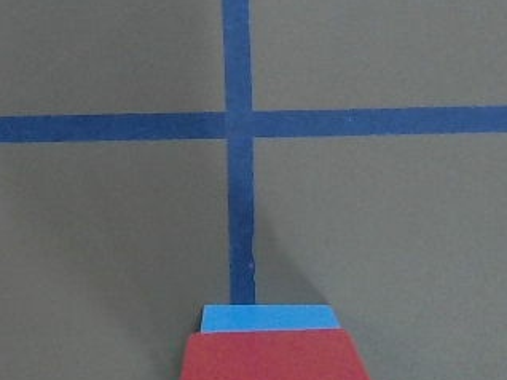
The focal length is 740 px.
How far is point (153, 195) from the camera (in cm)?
28.1
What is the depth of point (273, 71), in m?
0.275
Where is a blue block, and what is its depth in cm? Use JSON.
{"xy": [259, 316], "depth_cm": 27.5}
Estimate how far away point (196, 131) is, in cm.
27.8
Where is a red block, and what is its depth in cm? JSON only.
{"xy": [303, 379], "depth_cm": 20.5}
